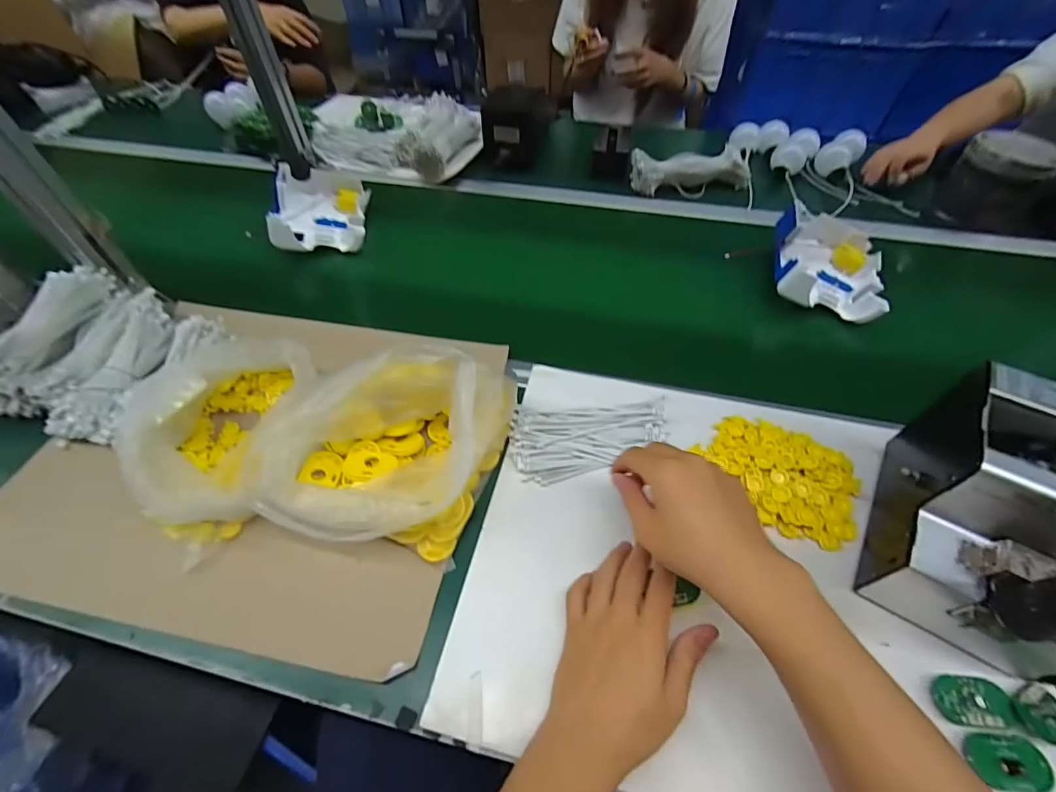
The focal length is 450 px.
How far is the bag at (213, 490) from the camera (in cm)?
46.4
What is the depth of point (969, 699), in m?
0.339
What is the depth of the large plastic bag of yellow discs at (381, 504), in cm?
43.1
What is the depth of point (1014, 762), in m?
0.320
